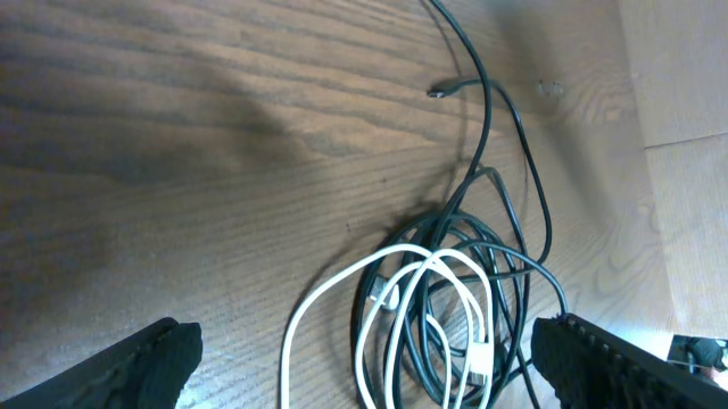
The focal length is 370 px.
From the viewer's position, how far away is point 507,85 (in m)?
0.342

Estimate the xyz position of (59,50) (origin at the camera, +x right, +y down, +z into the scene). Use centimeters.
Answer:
(-9.8, -4.9, 11.6)

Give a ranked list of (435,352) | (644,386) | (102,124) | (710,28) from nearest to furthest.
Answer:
(644,386) < (102,124) < (435,352) < (710,28)

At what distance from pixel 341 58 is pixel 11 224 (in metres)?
0.156

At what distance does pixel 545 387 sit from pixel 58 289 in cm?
34.9

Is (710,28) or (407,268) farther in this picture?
(710,28)

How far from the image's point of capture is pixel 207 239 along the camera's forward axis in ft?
0.461

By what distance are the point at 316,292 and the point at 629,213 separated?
0.640m

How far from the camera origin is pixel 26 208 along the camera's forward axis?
0.349 feet

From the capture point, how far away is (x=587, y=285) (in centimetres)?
42.7

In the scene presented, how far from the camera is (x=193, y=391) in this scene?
0.131m

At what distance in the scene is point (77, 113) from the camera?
0.385 ft

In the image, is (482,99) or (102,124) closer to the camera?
(102,124)

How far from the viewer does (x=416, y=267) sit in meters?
0.191

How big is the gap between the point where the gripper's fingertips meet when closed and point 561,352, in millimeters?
48

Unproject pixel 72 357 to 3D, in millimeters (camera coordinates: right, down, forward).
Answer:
(-88, 45, 109)

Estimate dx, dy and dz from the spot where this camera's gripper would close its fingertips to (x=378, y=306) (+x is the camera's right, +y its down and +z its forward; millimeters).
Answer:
(6, 17, 90)

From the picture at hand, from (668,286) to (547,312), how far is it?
2.077 ft

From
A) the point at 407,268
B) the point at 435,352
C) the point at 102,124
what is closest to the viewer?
the point at 102,124

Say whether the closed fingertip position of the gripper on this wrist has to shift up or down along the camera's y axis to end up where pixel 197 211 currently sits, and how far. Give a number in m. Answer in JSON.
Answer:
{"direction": "up", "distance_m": 0.031}

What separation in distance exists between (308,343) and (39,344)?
3.67 inches

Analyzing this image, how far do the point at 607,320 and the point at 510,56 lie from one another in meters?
0.353

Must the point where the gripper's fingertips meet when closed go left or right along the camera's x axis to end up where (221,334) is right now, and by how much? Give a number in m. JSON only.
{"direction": "left", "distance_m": 0.054}

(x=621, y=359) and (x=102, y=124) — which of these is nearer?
(x=621, y=359)

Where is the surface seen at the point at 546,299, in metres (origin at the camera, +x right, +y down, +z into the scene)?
(0.167, 0.088, 0.344)

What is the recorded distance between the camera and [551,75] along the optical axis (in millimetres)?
430

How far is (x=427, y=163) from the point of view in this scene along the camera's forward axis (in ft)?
0.794
